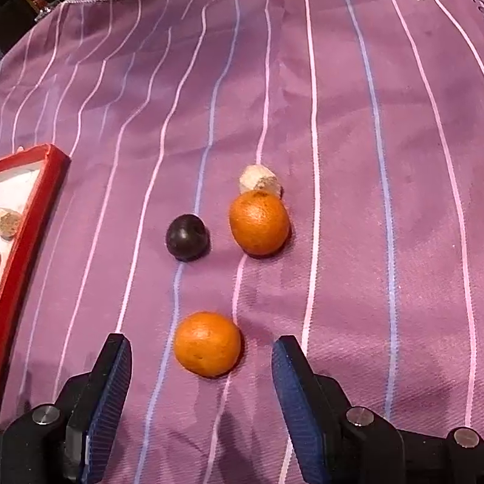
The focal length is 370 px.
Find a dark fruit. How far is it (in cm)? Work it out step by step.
Pixel: (189, 240)
Endpoints: (176, 218), (196, 258)
Size in pixels = sqrt((196 - 176)^2 + (258 - 218)^2) = 45 px
Real size: about 2.8 cm
Depth = focal length * real size / size in pixels = 370 * 2.8 / 45 = 23.0 cm
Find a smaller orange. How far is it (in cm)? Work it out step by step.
Pixel: (206, 338)
Endpoints: (174, 336), (241, 352)
Size in pixels = sqrt((241 - 174)^2 + (352 - 336)^2) = 69 px
Real size: about 3.5 cm
Depth = focal length * real size / size in pixels = 370 * 3.5 / 69 = 18.8 cm
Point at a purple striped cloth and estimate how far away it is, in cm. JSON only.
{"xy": [479, 264], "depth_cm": 15.3}
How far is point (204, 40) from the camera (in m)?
0.352
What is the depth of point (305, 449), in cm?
7.6
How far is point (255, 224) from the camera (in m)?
0.195
